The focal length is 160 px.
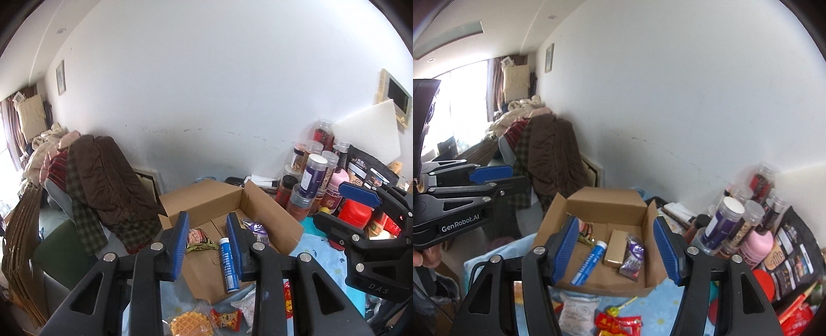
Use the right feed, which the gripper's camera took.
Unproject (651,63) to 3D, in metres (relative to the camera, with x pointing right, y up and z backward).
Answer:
(0.140, 0.460, -0.520)

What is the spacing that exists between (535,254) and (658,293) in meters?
0.36

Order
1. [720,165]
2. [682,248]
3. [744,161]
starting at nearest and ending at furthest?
[682,248] < [744,161] < [720,165]

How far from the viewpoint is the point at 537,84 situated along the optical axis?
2.12 m

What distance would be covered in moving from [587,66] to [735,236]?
117.3cm

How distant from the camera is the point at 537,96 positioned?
6.751ft

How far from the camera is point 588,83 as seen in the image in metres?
0.92

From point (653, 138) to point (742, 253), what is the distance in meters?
0.53

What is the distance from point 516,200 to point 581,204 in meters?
0.50

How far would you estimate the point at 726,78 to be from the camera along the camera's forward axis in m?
0.32

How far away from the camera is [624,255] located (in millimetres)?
357

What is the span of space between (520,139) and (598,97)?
506 mm

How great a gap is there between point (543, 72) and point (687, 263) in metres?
2.55

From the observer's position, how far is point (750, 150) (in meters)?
0.33

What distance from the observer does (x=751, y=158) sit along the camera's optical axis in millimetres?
334

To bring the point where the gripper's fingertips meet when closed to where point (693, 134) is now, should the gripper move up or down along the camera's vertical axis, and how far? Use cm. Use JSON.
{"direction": "up", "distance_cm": 17.8}

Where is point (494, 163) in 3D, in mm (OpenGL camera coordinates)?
(-1292, 129, -1303)

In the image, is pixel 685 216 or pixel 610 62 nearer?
pixel 685 216

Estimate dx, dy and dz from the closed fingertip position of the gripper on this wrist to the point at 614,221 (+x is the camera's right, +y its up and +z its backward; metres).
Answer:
(-0.009, -0.104, -0.348)

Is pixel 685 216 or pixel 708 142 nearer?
pixel 708 142

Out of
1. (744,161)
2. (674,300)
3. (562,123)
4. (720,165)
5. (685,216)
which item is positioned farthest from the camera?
(562,123)

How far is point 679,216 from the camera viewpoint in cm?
51.6

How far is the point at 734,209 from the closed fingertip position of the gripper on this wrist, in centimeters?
26.1

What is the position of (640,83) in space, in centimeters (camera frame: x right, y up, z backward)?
(10.2, 40.0, -60.0)

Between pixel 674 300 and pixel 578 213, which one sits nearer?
pixel 674 300

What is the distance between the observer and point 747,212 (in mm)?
250

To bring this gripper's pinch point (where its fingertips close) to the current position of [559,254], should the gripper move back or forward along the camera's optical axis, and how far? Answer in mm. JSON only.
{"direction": "back", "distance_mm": 54}
